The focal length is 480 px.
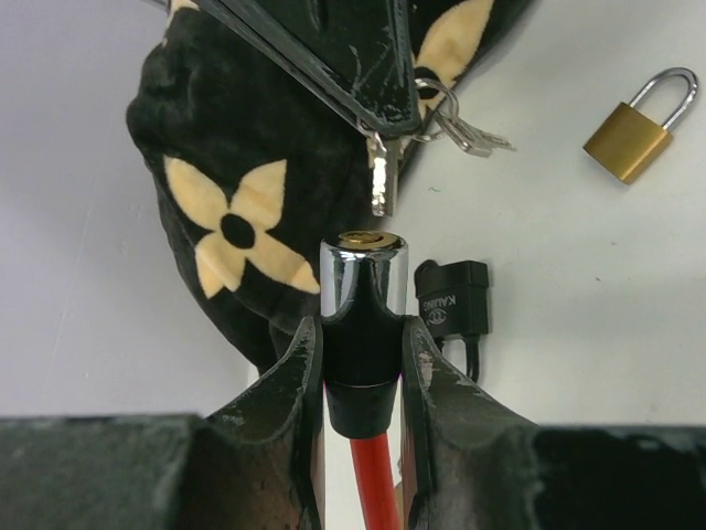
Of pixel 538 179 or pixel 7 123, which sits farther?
pixel 7 123

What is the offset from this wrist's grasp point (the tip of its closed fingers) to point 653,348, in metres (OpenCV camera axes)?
(0.139, 0.021, 0.071)

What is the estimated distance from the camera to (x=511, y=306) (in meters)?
0.301

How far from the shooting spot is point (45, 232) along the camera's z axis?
2.046 ft

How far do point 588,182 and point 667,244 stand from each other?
0.202 ft

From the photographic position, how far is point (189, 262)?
0.470m

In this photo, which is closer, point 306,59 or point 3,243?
point 306,59

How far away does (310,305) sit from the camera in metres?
0.456

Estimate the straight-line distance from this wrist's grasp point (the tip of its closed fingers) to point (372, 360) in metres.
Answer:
0.019

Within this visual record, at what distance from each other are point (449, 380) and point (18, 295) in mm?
655

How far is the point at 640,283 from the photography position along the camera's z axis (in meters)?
0.232

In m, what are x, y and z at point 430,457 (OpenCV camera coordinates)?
(0.012, 0.030, 0.074)

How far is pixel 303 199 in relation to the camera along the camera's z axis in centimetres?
40.8

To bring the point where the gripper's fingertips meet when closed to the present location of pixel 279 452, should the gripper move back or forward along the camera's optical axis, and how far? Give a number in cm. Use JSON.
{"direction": "back", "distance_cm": 8.5}

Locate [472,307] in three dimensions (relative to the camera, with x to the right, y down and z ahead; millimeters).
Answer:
(77, 27, 304)

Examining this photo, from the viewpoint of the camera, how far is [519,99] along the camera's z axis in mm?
333

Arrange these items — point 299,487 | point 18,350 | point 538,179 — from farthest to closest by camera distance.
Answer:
point 18,350
point 538,179
point 299,487

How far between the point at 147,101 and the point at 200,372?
0.387 m

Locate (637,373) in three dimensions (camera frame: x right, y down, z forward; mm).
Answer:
(138, 53, 225)

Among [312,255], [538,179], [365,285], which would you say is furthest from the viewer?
[312,255]

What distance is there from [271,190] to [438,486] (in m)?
0.358

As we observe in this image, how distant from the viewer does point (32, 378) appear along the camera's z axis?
577 millimetres

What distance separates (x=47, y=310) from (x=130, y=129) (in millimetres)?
298

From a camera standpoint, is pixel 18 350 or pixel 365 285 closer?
pixel 365 285

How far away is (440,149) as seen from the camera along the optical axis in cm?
40.0

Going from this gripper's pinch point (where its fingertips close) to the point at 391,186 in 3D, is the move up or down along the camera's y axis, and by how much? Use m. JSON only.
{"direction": "up", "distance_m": 0.043}
